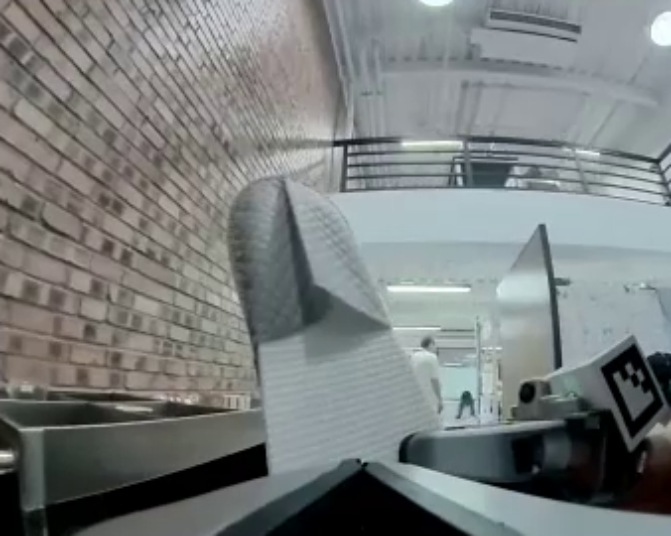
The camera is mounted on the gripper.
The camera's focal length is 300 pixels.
Distance from the spot at <370, 235> to the spot at <640, 320>? I need it in mm. 2455 millimeters
Distance from the spot at <189, 207> to the spot at <630, 443>? I need it in mm. 1326 millimeters
Distance from the spot at <151, 221> to the spot at <102, 308>? I need it in mm. 342 millimeters
Estimate the camera's range to the spot at <189, 207>. I need it in mm. 1145 millimeters
I want to know how far the spot at <151, 221> is from the camera. I need it in mm. 945 millimeters
Find the depth of the spot at <630, 443>. I need it in mm. 114 millimeters
I want to know how far the spot at <102, 308> is from the camera. I need it in mm. 730 millimeters
